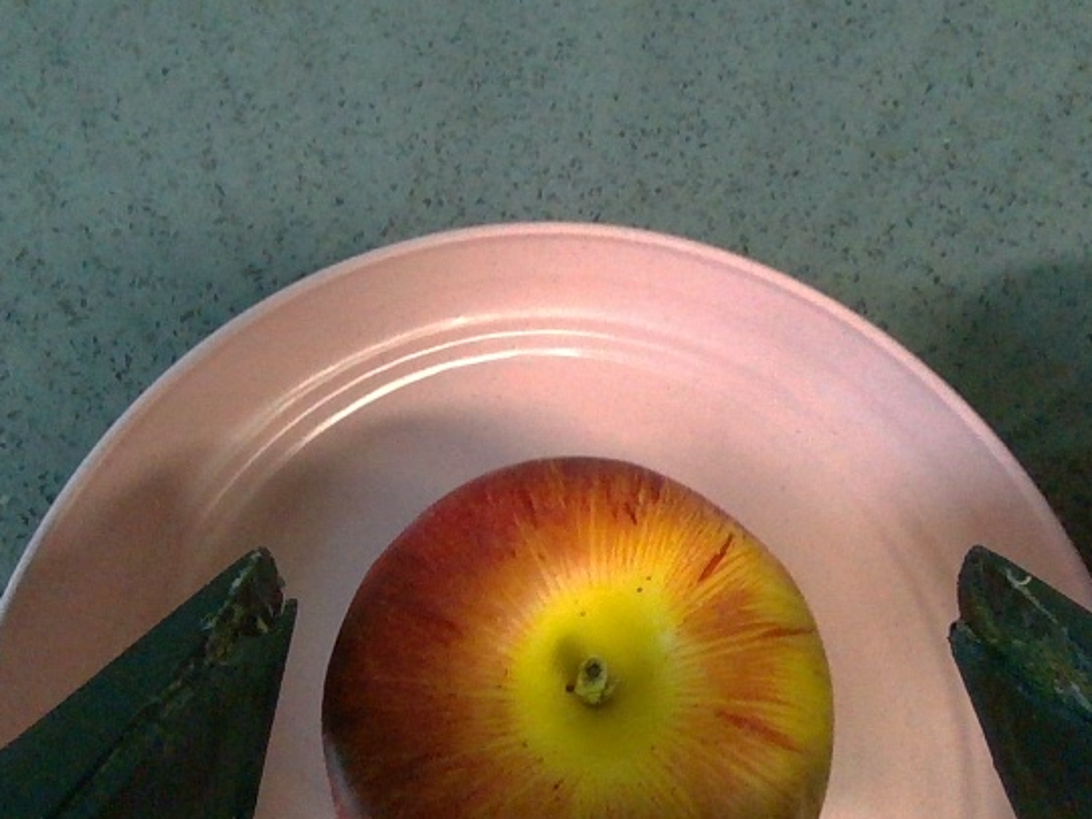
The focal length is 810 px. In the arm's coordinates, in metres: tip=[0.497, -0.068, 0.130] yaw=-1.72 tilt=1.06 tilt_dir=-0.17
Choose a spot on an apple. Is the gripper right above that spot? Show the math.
Apple: pixel (577, 672)
Spot straight below the gripper: (604, 559)
Offset right in the picture ≈ -0.003 m
Offset up in the picture ≈ -0.014 m
Picture right, in the arm's axes = (cos(yaw), sin(yaw)) = (cos(-1.72), sin(-1.72)) = (-0.149, -0.989)
Picture up, in the arm's axes = (-sin(yaw), cos(yaw)) = (0.989, -0.149)
Move = offset right × picture right + offset up × picture up = -0.003 × (-0.149, -0.989) + (-0.014) × (0.989, -0.149) = (-0.013, 0.005) m
Target = tip + move = (0.497, -0.068) + (-0.013, 0.005) = (0.484, -0.063) m
Distance to move = √((-0.013)² + 0.005²) = 0.014 m
Lined up (within 0.02 m)? 0.014 < 0.02, so yes
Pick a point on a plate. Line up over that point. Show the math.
Plate: pixel (494, 348)
Spot straight below the gripper: (604, 559)
Offset right in the picture ≈ -0.015 m
Offset up in the picture ≈ 0.067 m
Picture right, in the arm's axes = (cos(yaw), sin(yaw)) = (cos(-1.72), sin(-1.72)) = (-0.149, -0.989)
Picture up, in the arm's axes = (-sin(yaw), cos(yaw)) = (0.989, -0.149)
Move = offset right × picture right + offset up × picture up = -0.015 × (-0.149, -0.989) + 0.067 × (0.989, -0.149) = (0.068, 0.005) m
Target = tip + move = (0.497, -0.068) + (0.068, 0.005) = (0.565, -0.063) m
Distance to move = √(0.068² + 0.005²) = 0.068 m
Lined up before the move (within 0.02 m)? 0.068 ≥ 0.02, so no
